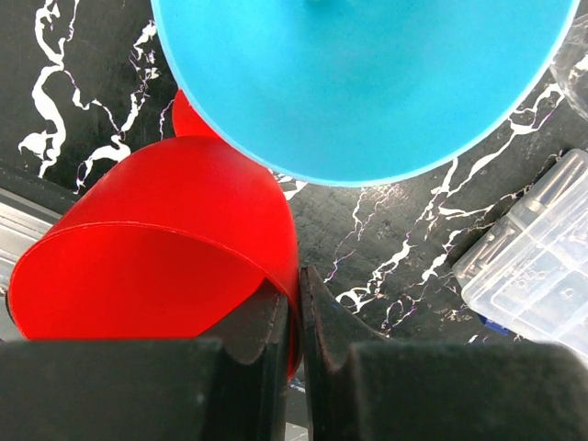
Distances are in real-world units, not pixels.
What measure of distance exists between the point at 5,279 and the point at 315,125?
31.1 cm

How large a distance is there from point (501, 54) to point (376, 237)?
0.723 ft

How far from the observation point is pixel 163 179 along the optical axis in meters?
0.11

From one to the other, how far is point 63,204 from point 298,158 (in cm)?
24.7

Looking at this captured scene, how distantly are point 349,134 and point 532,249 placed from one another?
22.3cm

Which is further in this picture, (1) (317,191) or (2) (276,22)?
(1) (317,191)

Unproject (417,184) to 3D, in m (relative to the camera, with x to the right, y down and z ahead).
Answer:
(0.089, -0.026, 0.285)

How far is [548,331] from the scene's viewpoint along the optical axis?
1.029ft

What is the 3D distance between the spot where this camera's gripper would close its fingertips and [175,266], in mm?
49

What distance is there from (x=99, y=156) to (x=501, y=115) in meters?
0.25

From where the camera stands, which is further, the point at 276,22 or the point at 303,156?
the point at 276,22

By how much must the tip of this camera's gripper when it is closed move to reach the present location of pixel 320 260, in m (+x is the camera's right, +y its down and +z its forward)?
(0.020, 0.013, 0.168)

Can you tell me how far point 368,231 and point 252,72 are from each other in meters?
0.20

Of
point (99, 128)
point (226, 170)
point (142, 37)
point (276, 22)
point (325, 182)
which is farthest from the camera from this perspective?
point (99, 128)

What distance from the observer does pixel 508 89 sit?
0.09 m

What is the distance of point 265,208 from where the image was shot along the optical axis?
125mm

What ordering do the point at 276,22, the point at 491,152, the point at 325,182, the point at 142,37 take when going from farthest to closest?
the point at 491,152 → the point at 142,37 → the point at 276,22 → the point at 325,182

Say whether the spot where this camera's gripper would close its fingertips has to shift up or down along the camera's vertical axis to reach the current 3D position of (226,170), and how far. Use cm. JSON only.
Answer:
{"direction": "up", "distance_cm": 3.5}

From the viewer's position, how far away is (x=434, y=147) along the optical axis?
9.8 centimetres

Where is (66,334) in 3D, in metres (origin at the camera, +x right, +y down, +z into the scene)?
(-0.069, 0.035, 0.121)

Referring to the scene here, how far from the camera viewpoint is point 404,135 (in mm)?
107

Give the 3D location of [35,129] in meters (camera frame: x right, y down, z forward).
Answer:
(-0.164, -0.058, 0.252)

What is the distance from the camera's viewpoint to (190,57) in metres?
0.09

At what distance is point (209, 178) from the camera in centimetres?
12.0

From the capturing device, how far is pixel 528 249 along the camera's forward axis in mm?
272

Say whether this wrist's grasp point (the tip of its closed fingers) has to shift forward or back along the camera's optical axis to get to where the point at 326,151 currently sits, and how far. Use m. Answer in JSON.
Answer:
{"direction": "back", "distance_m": 0.043}

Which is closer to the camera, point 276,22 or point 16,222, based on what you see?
point 276,22
